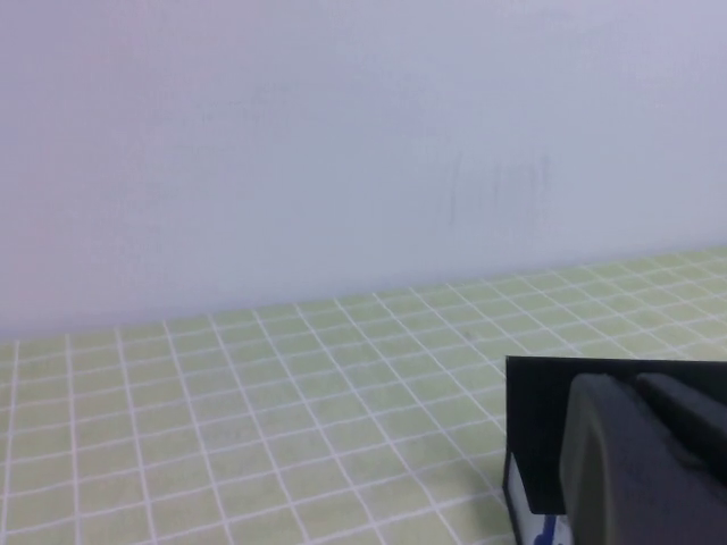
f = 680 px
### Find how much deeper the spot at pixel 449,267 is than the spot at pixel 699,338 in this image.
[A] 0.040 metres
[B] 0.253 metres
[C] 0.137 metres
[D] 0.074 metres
C

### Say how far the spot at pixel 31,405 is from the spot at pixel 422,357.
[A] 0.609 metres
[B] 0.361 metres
B

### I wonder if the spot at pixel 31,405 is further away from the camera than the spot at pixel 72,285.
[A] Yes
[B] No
B

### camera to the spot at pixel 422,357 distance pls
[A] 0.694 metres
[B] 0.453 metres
A

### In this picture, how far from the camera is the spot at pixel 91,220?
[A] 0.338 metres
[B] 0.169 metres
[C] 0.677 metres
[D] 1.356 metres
C

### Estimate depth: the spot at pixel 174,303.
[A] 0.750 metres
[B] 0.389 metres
A

